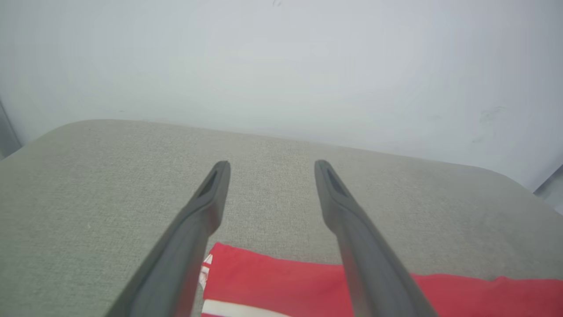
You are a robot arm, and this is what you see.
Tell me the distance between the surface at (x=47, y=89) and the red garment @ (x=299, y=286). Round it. 77 cm.
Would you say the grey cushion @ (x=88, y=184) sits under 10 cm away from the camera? No.
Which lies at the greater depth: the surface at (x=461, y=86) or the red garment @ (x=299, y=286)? The surface at (x=461, y=86).
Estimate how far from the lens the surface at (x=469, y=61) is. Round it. 56 cm.
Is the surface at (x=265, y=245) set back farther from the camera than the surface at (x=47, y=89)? No.
